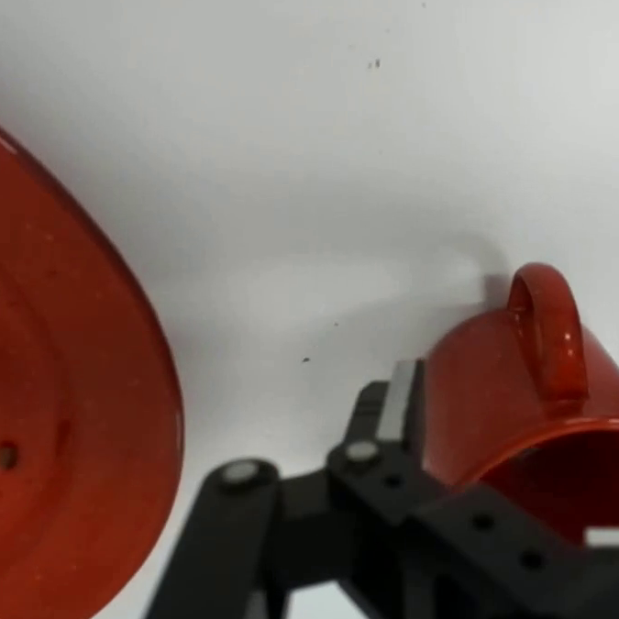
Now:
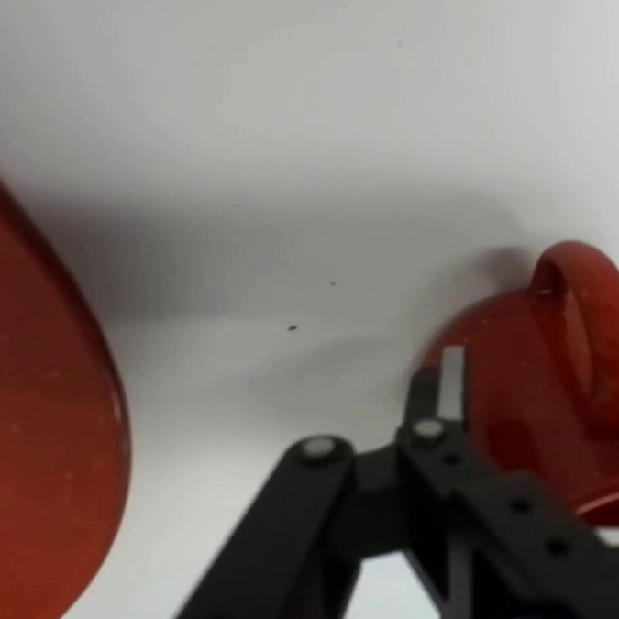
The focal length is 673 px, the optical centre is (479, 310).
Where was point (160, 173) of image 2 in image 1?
[215, 244]
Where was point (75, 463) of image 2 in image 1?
[143, 457]
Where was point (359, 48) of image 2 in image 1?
[354, 156]
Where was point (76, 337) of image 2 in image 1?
[151, 359]
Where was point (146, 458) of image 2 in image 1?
[193, 465]
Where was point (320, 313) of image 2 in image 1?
[328, 349]
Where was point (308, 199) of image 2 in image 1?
[319, 262]
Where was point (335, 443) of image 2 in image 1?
on the gripper
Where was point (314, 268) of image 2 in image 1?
[323, 313]
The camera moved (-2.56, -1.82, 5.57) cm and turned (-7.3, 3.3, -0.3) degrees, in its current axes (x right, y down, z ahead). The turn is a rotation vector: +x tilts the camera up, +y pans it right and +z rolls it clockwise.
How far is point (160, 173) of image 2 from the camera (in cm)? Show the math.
In image 1: (215, 244)
Lens distortion: small
Corrected for the turn = (215, 244) rotated by (7.3, -3.3, 0.3) degrees = (163, 151)
Parallax in y = 151 - 173 = -22 px
Pixels from centre = 151 - 310 = -159 px
Depth = (focal length * move down - pixels from centre * move ahead) / parallax = (673 * (-1.82) - (-159) * 5.57) / (-22) = (-1224.86 - (-885.63)) / (-22) = -339.23 / (-22) = 15.4 cm
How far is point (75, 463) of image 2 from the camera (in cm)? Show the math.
In image 1: (143, 457)
Lens distortion: small
Corrected for the turn = (143, 457) rotated by (7.3, -3.3, 0.3) degrees = (100, 370)
Parallax in y = 370 - 463 = -93 px
Pixels from centre = 370 - 310 = 60 px
Depth = (focal length * move down - pixels from centre * move ahead) / parallax = (673 * (-1.82) - 60 * 5.57) / (-93) = (-1224.86 - 334.2) / (-93) = -1559.06 / (-93) = 16.8 cm
